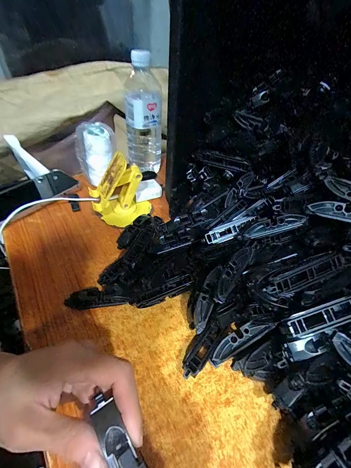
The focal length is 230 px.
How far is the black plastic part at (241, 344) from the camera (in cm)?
24.4
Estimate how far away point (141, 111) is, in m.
0.415
